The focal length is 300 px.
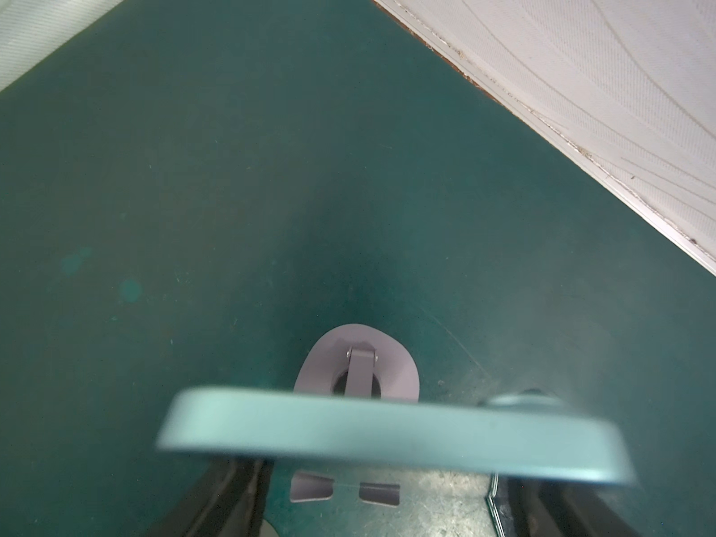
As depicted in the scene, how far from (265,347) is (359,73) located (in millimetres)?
227

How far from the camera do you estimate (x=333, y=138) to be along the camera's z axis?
252mm

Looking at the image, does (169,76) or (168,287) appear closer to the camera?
(168,287)

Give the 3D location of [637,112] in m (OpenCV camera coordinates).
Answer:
(0.245, -0.127, 0.239)

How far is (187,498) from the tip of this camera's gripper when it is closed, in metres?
0.053

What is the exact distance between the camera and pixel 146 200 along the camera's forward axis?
0.793 feet

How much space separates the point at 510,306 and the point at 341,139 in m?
0.187

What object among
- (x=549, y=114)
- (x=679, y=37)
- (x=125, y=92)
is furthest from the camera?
(x=549, y=114)

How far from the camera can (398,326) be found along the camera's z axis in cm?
22.5

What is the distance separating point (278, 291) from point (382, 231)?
3.56 inches

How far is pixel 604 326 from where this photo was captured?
0.224 m

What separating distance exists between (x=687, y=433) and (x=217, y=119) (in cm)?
43.4

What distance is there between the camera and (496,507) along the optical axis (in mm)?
201

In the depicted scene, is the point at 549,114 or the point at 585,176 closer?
the point at 585,176

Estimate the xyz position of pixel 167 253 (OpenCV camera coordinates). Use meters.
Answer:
(-0.139, -0.011, 0.234)

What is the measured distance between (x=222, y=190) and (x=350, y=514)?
234mm

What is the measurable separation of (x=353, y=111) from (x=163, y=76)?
159 mm

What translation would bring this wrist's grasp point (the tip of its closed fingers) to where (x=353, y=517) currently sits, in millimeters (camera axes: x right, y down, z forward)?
(-11, 105, 107)

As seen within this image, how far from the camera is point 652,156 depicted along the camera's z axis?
0.255m

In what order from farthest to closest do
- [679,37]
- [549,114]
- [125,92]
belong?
[549,114] > [125,92] > [679,37]

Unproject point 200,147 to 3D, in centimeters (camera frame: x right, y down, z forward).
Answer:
(-12.4, -9.1, 25.0)

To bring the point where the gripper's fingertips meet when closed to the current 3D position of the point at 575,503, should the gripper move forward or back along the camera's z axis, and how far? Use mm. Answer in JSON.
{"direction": "back", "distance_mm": 38}

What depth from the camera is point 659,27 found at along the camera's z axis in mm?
192

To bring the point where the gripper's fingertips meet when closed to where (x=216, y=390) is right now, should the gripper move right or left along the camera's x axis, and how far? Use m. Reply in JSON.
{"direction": "left", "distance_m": 0.036}

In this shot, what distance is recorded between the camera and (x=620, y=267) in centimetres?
23.3

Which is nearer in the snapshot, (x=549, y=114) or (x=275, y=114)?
(x=275, y=114)

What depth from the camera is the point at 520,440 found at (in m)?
0.054
